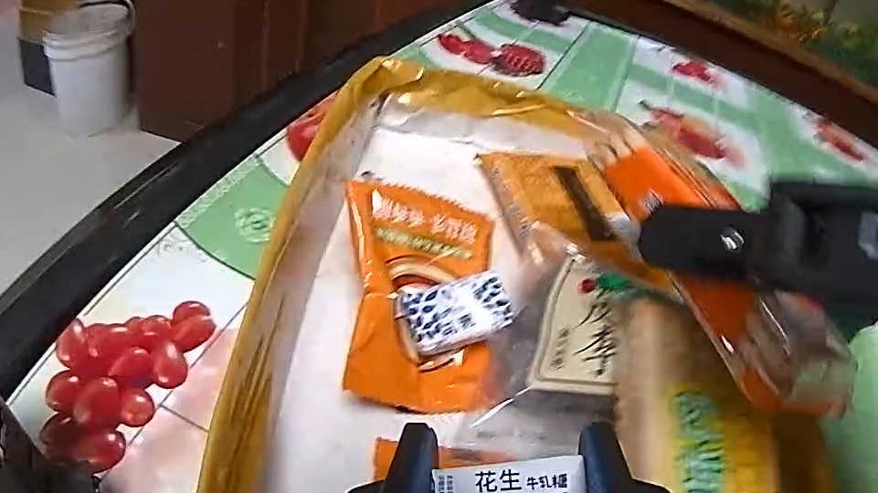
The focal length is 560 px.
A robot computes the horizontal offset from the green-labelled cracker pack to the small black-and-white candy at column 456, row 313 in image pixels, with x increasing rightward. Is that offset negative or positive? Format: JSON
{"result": "negative"}
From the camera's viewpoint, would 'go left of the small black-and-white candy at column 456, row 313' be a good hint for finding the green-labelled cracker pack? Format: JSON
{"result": "no"}
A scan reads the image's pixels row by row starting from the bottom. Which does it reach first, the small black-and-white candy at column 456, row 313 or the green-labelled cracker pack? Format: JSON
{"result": "the green-labelled cracker pack"}
